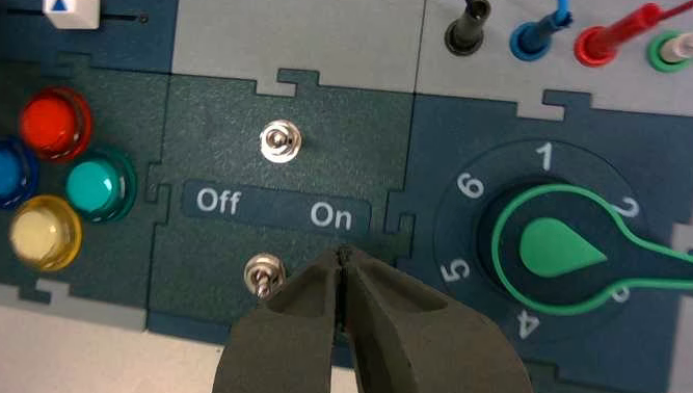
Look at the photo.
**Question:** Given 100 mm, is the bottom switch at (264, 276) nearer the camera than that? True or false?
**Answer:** false

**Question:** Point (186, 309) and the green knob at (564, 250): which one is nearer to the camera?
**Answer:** green knob at (564, 250)

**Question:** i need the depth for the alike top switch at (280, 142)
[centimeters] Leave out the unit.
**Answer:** 17.1

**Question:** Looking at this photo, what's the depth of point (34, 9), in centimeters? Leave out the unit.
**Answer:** 18.0

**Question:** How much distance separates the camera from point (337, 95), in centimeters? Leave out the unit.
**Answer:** 17.2

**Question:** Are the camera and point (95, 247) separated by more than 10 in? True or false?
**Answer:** false

